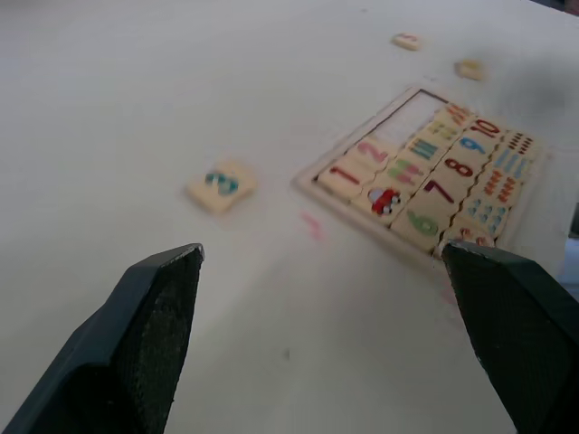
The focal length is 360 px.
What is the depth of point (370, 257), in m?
0.20
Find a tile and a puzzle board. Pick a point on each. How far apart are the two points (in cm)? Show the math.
Tile: at (345, 176), depth ≈ 23.5 cm
Puzzle board: at (431, 174), depth ≈ 25.0 cm
Gap across the image ≈ 6.3 cm
Depth gap = 25.0 - 23.5 = 1.5 cm
Total distance = √(gap across the image² + depth gap²) = √(6.3² + 1.5²) = 6.5 cm
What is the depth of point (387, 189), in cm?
23.2
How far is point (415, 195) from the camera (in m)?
0.23
